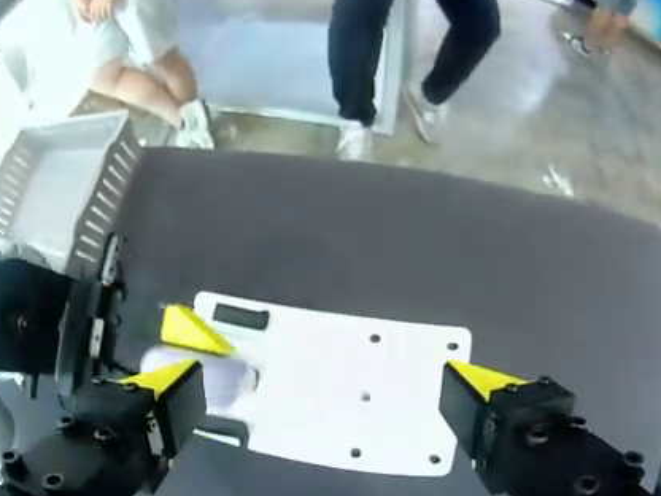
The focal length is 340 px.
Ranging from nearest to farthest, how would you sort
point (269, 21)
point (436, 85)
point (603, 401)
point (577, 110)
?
point (603, 401)
point (436, 85)
point (577, 110)
point (269, 21)

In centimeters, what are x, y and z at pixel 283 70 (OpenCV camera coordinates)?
(-21.6, -80.3, 136.7)

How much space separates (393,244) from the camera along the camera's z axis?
35.7 centimetres

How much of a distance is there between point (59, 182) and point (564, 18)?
272.5 centimetres

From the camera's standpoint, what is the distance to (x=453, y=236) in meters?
0.354

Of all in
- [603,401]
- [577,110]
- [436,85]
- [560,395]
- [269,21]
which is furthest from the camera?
[269,21]

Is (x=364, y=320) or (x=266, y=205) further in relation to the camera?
(x=266, y=205)

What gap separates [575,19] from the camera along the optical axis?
4.757 ft

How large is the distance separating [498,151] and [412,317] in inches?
43.62

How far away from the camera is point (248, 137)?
133.2cm

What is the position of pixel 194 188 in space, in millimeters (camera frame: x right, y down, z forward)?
(-174, -76, 402)

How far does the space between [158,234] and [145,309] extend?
0.255m

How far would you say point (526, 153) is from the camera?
115.2 cm

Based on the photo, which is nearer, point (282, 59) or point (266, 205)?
point (266, 205)

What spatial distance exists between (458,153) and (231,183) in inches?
40.33

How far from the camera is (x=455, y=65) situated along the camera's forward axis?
2.923ft

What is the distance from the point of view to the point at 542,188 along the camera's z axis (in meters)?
1.103

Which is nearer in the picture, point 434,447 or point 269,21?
point 434,447

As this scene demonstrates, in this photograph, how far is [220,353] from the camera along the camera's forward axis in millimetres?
143

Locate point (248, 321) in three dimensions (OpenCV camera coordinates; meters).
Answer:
(-0.082, 0.074, 0.325)

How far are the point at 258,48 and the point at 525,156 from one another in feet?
4.384

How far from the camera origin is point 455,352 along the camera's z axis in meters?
0.308

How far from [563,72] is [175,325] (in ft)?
6.474
